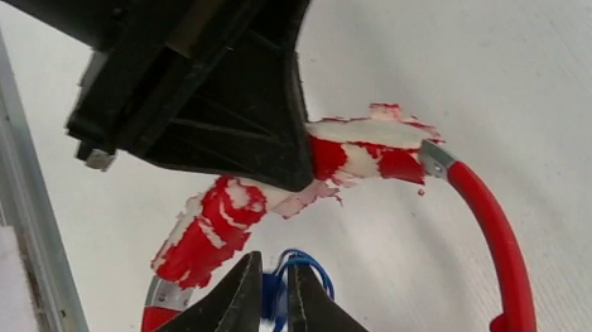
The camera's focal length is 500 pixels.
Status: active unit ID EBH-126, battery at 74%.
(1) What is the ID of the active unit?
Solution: EBH-126
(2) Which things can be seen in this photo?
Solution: Black gripper parts, a curved red band with a peeling cover, something blue with a thin loop, a pale surface and a grey strip at the left edge.
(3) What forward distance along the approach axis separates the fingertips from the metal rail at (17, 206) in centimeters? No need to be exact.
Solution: 19 centimeters
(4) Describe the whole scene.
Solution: A black gripper part reaches in from the upper left and overlaps a worn, curved red band whose covering is peeling to show a pale layer. Below it, dark finger-like parts are next to something blue with a thin loop. The background is a plain, pale surface with a grey strip along the left edge.
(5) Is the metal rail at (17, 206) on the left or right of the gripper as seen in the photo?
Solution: left
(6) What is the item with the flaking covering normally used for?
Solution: It looks like a headphone headband, which holds headphones on a person's head while they listen to audio.
